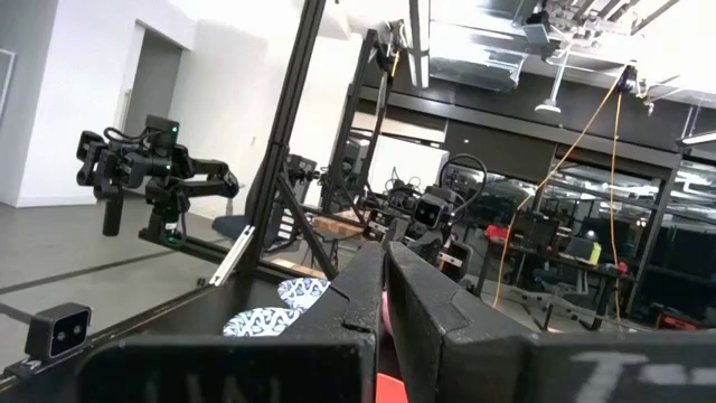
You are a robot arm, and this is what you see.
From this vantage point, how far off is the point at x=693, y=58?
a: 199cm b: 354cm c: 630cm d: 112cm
b
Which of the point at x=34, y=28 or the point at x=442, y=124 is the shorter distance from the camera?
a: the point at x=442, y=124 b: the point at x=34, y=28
b
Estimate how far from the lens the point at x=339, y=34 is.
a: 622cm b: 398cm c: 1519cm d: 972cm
b
